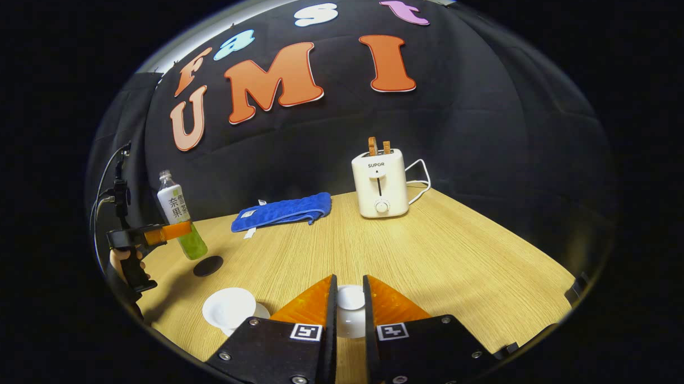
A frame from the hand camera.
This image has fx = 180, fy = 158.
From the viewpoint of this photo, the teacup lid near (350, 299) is 11.1 cm away.
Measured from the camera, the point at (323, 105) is 53.4 cm away.
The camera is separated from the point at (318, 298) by 10.2 cm.
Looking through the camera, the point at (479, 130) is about 45.3 cm away.
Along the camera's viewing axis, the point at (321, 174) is 64.3 cm out.
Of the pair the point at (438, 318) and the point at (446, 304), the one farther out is the point at (446, 304).
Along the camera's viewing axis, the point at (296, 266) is 28.9 cm out.
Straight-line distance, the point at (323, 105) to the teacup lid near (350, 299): 59.9 cm.
